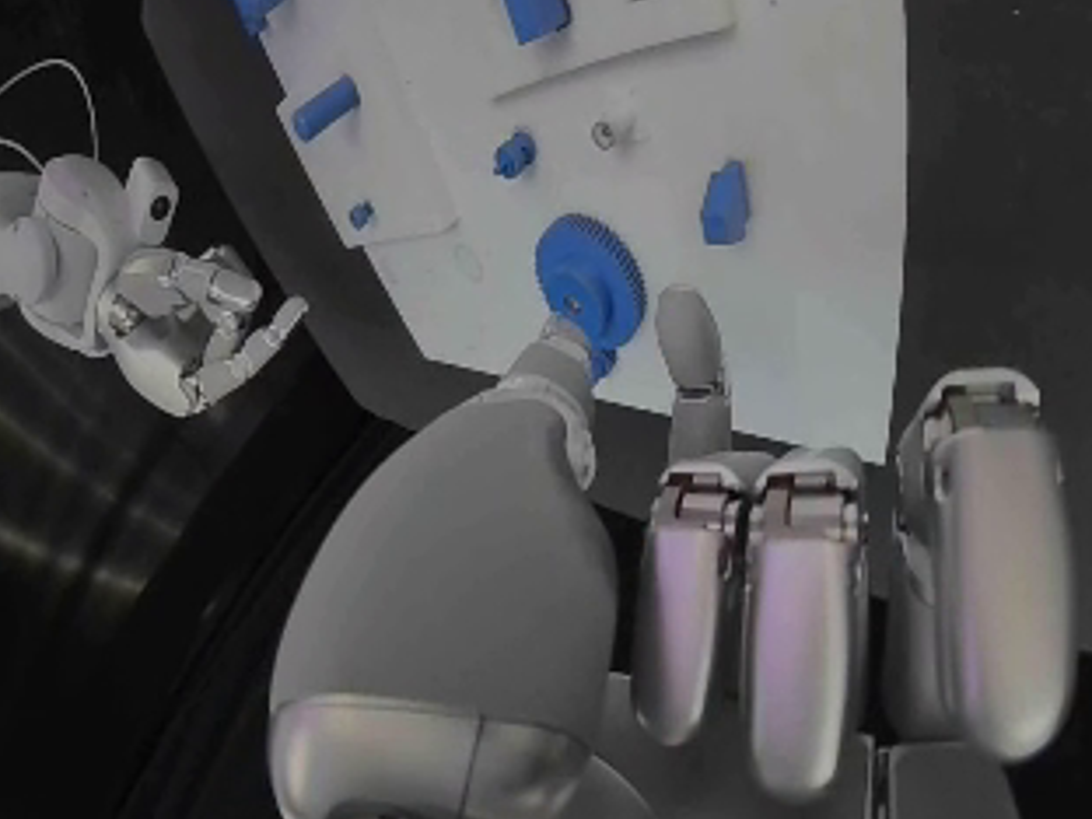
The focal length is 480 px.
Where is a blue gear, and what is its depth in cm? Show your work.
Location: (586, 274)
Edges: (542, 234), (638, 321)
Span in pixels = √((638 - 542)² + (321 - 234)²) = 130 px
True span ≈ 5.7 cm
Depth = focal length × true span / span in pixels = 480 × 5.7 / 130 = 21.0 cm
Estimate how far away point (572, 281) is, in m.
0.22
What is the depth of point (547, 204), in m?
0.23
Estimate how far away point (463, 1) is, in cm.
16.2
